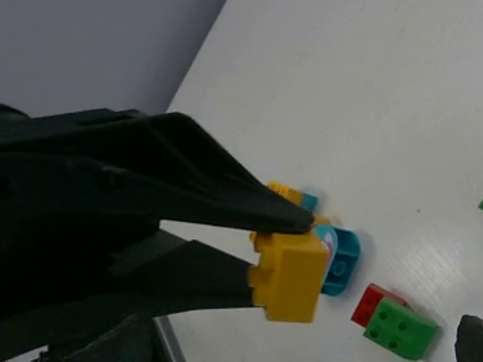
Please say distance from gripper finger tip until the held yellow lego seen at <290, 276>.
(A) 6 cm (B) 3 cm
A
